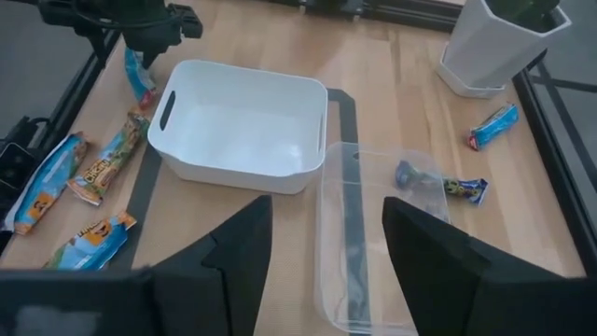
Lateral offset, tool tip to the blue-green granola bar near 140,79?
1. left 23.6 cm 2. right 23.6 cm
1.

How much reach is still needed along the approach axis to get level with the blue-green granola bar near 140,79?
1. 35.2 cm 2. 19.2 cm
1.

